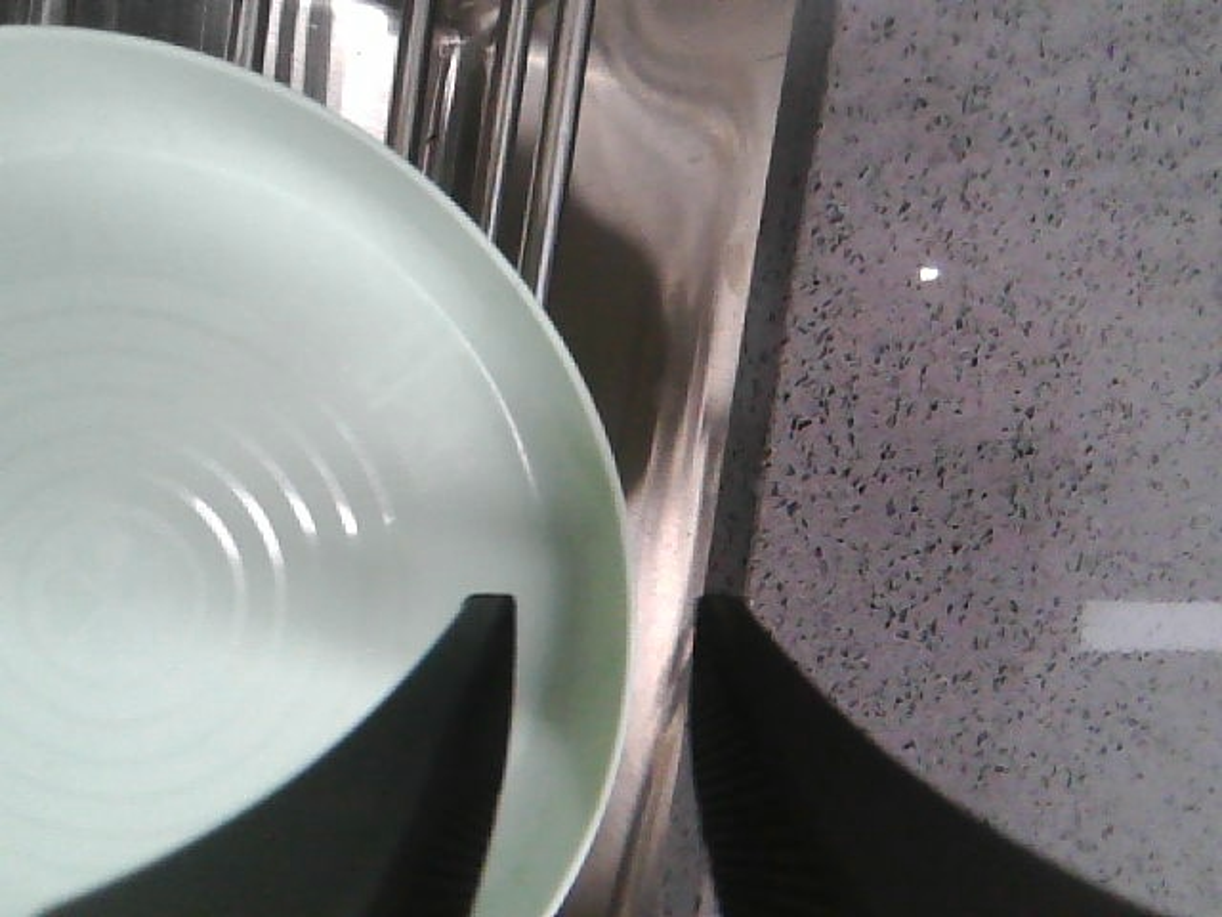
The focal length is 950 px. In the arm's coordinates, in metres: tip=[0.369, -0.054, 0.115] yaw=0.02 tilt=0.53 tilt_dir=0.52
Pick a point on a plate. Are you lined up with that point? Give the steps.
Plate: at (298, 421)
Spot straight below the gripper: (465, 567)
Offset right in the picture ≈ -0.024 m
Offset up in the picture ≈ 0.025 m
Picture right, in the arm's axes = (cos(yaw), sin(yaw)) = (cos(0.02), sin(0.02)) = (1.000, 0.020)
Picture up, in the arm's axes = (-sin(yaw), cos(yaw)) = (-0.020, 1.000)
Move = offset right × picture right + offset up × picture up = -0.024 × (1.000, 0.020) + 0.025 × (-0.020, 1.000) = (-0.025, 0.025) m
New position = tip + move = (0.369, -0.054) + (-0.025, 0.025) = (0.344, -0.029) m
Distance to move = √((-0.025)² + 0.025²) = 0.035 m
Lined up (within 0.02 m)? 0.035 ≥ 0.02, so no
